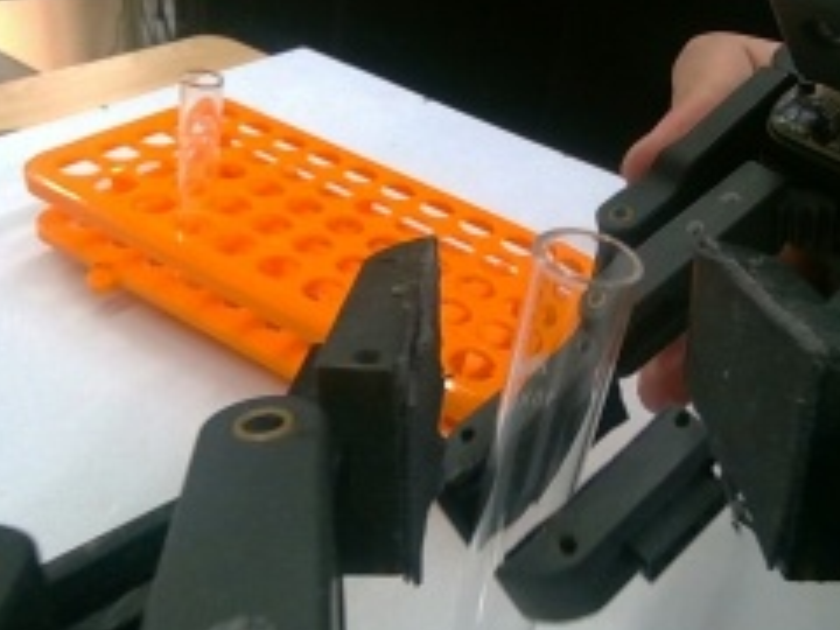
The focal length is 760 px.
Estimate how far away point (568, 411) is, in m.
0.116
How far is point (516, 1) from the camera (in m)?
1.168
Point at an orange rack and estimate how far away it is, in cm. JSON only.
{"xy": [246, 264], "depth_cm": 30.3}
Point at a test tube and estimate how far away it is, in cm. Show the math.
Position in the image: (530, 425)
Opposite edges: (491, 453), (579, 478)
Span in the image = sqrt((579 - 491)^2 + (478 - 453)^2) = 91 px
Physical span ≈ 1.5 cm
Depth = focal length * physical span / span in the image = 760 * 1.5 / 91 = 12.5 cm
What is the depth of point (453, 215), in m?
0.367
